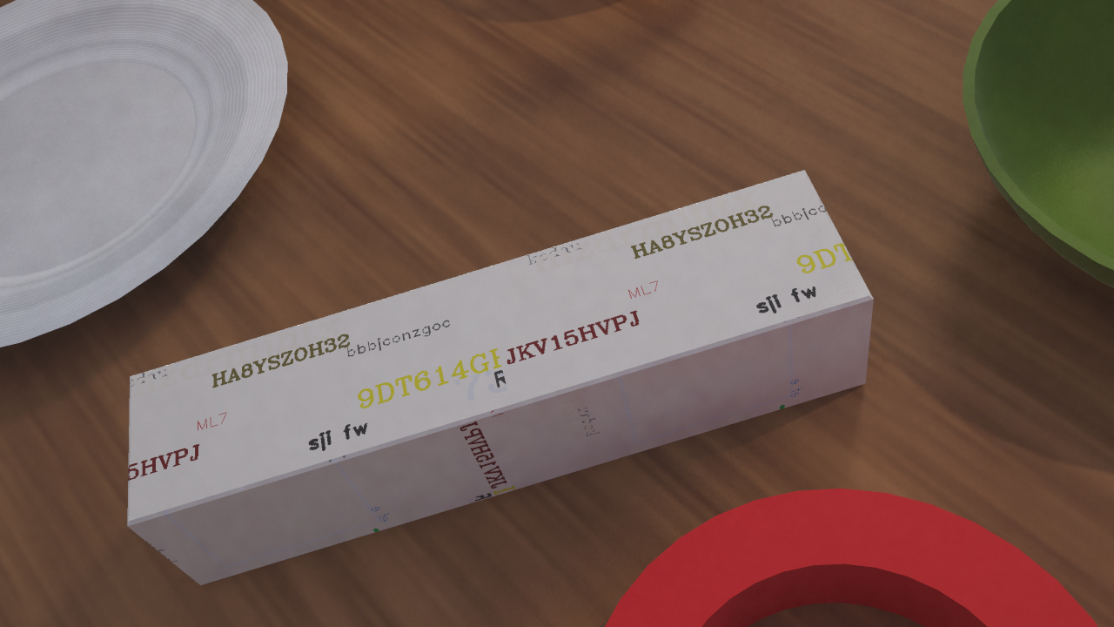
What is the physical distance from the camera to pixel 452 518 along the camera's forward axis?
0.283 m

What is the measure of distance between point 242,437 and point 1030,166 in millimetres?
225

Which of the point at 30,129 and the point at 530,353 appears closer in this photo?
the point at 530,353

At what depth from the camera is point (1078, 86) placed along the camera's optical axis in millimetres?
315

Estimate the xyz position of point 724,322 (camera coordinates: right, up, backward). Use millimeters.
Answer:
(40, -2, -254)

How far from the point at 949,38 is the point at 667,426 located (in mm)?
173

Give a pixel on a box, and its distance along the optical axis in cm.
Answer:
(495, 380), 25.7 cm

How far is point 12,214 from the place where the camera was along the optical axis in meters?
0.379

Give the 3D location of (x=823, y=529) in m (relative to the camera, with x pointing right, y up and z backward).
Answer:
(0.060, -0.048, -0.237)

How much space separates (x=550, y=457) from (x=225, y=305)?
130mm

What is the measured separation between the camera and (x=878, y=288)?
0.299 m

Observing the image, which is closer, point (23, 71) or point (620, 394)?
point (620, 394)

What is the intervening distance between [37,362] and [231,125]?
4.03 inches

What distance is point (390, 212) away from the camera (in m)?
0.351

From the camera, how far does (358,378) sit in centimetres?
26.5

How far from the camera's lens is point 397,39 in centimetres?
40.2

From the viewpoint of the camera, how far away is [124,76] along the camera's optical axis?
1.358ft

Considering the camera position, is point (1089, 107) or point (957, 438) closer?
point (957, 438)
